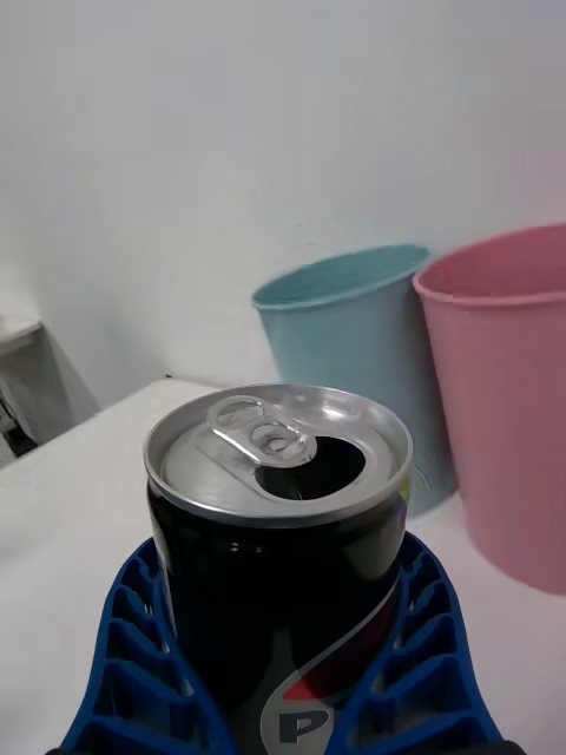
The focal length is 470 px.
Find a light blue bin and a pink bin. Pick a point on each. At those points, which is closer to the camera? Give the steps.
Light blue bin: pixel (368, 323), depth ≈ 33.9 cm
Pink bin: pixel (498, 328), depth ≈ 24.6 cm
Depths: 24.6 < 33.9
Closer to the camera: pink bin
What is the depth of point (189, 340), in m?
0.85
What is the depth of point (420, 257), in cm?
40.8
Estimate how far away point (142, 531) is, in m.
0.52
